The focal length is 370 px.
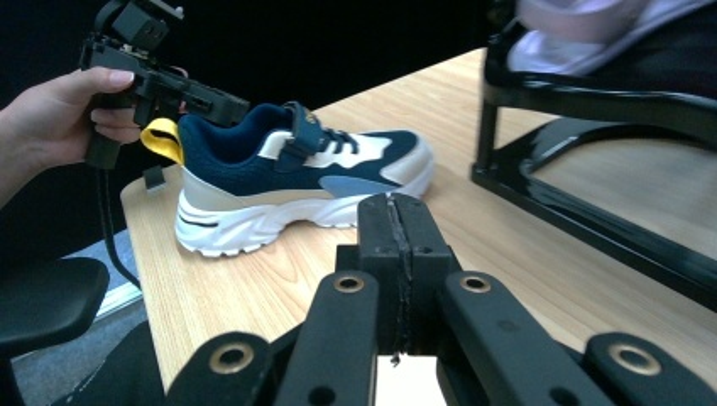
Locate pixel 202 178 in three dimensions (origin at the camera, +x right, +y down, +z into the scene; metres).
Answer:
(-0.113, -0.017, 0.267)

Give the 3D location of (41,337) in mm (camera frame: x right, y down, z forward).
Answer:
(-249, 107, 288)

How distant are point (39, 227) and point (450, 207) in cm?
114.4

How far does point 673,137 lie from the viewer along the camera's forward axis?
34.8 centimetres

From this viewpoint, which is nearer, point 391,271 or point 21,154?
point 391,271

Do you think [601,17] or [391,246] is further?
[601,17]

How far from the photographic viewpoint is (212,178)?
0.265 metres

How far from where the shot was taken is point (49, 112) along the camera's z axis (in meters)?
0.295

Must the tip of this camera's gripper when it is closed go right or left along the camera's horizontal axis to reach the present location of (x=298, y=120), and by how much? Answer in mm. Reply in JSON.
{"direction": "left", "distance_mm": 51}

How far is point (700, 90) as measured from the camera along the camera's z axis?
18.8cm

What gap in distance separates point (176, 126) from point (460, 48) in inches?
54.86

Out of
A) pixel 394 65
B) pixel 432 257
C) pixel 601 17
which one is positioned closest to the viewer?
pixel 432 257

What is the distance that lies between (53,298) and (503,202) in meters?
0.389

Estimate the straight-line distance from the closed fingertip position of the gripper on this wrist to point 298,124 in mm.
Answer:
170

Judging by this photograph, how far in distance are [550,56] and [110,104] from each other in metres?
0.352

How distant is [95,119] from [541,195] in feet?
1.245

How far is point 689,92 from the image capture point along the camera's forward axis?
0.189 meters

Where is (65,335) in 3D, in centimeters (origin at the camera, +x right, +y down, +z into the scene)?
(-23.8, 10.9, 29.7)

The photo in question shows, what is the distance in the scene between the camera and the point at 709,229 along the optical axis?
25.8 cm

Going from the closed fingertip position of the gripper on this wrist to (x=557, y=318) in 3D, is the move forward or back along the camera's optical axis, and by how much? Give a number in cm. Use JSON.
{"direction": "forward", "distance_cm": 10.8}

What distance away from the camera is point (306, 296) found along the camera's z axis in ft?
0.845

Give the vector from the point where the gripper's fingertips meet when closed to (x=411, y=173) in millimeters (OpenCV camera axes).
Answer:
(36, -30, 192)

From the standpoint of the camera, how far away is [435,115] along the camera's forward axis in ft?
1.466

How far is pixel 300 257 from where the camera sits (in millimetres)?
288

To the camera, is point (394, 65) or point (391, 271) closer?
point (391, 271)

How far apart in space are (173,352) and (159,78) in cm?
21.3

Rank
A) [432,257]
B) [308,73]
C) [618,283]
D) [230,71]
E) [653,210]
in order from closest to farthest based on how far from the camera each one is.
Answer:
[432,257]
[618,283]
[653,210]
[230,71]
[308,73]
